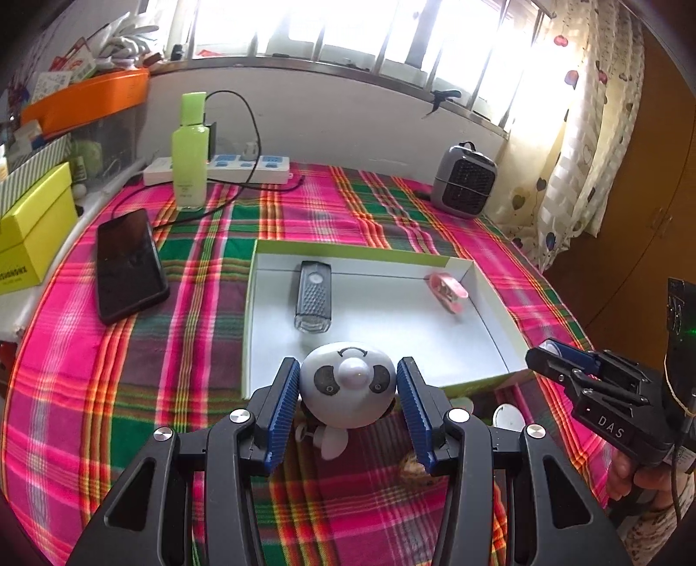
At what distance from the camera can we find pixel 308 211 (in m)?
0.33

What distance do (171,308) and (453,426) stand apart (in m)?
0.22

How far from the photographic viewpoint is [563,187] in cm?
45.8

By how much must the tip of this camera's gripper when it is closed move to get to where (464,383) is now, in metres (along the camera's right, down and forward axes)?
(0.080, 0.025, 0.035)

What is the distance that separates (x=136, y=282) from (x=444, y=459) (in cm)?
25.7

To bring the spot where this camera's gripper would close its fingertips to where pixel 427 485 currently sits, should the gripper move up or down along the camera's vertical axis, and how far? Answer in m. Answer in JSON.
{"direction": "down", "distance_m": 0.079}

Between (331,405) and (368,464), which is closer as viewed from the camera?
(331,405)

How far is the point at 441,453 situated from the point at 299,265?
0.21 m

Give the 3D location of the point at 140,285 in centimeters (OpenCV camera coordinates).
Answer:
(-18.4, -0.9, 18.5)

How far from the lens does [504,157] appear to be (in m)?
0.62

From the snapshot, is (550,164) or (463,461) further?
(550,164)

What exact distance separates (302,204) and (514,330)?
308 mm

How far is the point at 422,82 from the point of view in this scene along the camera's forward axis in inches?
19.13

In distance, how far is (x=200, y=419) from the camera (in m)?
0.14

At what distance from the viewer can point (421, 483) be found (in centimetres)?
12.6

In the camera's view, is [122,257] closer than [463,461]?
No

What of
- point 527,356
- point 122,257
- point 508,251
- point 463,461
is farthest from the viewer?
point 508,251

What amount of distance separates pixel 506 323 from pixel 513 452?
20.9cm

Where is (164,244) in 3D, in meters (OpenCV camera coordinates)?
(-0.200, -0.056, 0.239)

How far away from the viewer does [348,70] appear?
42.7 cm

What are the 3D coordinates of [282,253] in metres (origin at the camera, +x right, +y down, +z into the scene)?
(-0.059, -0.039, 0.238)

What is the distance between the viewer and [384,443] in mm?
161

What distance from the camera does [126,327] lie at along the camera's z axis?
6.48 inches

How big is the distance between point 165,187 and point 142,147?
0.838 feet

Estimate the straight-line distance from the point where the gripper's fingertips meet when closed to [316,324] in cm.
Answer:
7.6

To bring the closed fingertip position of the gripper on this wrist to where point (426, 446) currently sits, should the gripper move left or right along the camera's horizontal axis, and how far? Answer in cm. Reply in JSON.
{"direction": "right", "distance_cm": 2.4}

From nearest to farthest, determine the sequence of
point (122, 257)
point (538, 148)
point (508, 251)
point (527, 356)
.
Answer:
1. point (527, 356)
2. point (122, 257)
3. point (508, 251)
4. point (538, 148)
